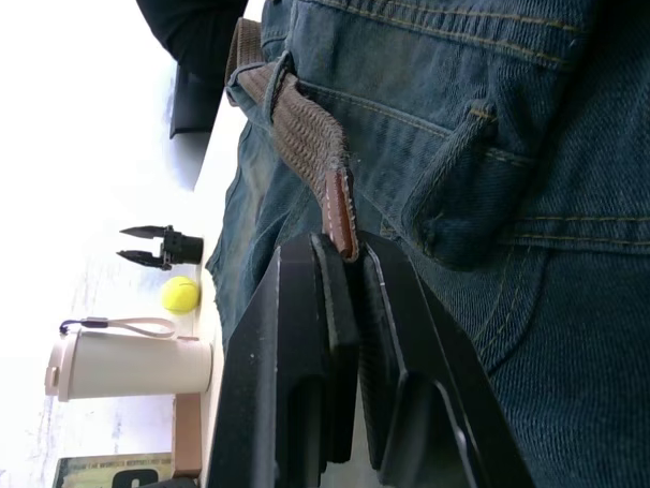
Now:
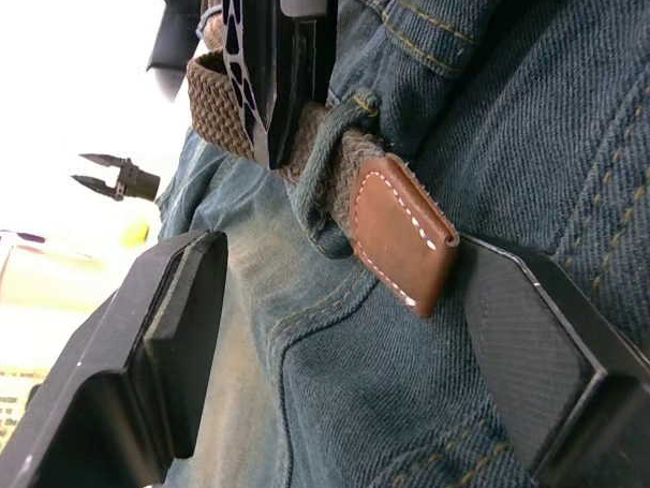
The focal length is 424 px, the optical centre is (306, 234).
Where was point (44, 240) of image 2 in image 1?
[106, 324]
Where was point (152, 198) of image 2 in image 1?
[199, 262]
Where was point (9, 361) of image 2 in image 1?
[87, 454]
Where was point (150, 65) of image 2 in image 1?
[174, 132]
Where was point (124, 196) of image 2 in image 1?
[172, 265]
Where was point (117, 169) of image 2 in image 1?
[160, 239]
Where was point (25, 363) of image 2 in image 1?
[102, 453]
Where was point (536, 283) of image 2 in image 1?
on the gripper
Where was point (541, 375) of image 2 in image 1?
on the gripper
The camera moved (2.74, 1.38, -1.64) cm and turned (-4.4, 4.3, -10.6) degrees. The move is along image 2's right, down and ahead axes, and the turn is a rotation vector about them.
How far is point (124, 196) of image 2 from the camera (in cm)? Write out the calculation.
In image 1: (172, 265)
Lens distortion: small
Without the rotation = (172, 265) rotated by (4.4, -4.3, 10.6) degrees = (136, 204)
Disparity in x = 136 - 124 = 12 px
Pixels from centre = 136 - 306 = -170 px
Depth = (focal length * move right - pixels from centre * move ahead) / disparity = (424 * 2.74 - (-170) * (-1.64)) / 12 = (1161.76 - 278.8) / 12 = 882.96 / 12 = 73.6 cm
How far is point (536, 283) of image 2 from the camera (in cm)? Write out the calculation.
In image 1: it moves with the camera, so can't triangulate
Estimated depth ~ 7.6 cm
